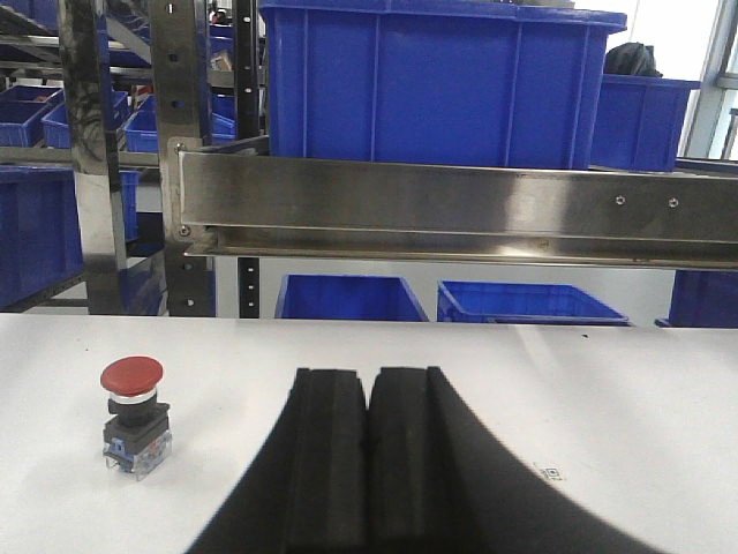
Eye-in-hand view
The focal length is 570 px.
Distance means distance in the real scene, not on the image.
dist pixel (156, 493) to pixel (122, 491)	0.022 m.
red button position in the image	(134, 412)
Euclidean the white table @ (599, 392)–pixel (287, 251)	0.329 m.
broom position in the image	Not in frame.
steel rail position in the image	(461, 214)
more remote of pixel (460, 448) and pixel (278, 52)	Pixel (278, 52).
